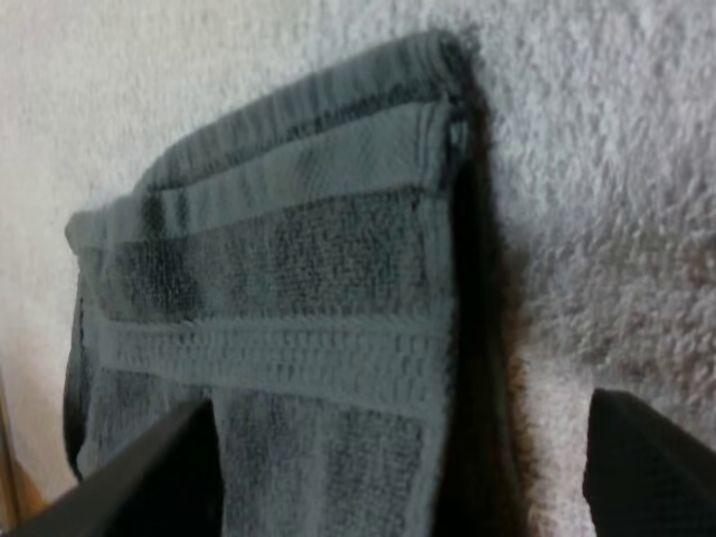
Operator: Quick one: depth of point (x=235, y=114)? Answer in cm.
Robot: 20.9cm
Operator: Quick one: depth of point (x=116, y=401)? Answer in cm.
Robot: 32.2cm
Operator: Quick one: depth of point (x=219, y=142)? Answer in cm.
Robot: 21.8cm
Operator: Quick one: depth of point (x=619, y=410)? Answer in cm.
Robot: 9.6cm
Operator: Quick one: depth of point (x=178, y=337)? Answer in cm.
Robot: 26.2cm
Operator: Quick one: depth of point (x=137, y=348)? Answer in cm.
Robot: 29.3cm
